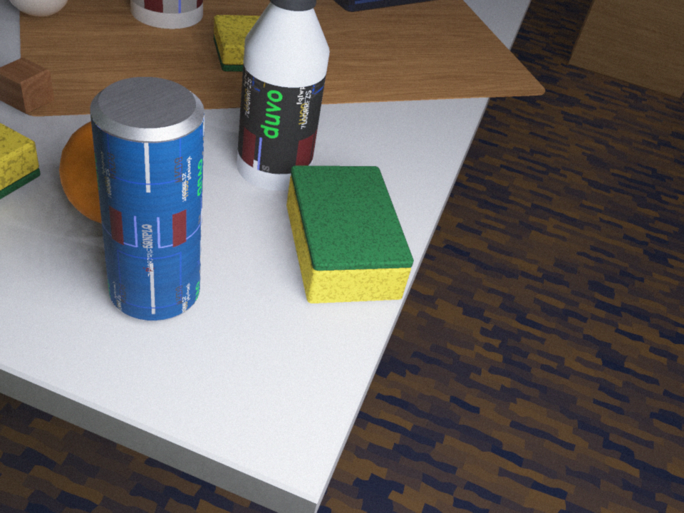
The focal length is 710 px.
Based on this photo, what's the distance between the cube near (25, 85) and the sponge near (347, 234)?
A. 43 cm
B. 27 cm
B. 27 cm
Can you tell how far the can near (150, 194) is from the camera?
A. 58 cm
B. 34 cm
B. 34 cm
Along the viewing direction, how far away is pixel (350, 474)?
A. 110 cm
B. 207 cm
A. 110 cm
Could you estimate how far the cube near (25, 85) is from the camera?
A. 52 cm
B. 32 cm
A. 52 cm
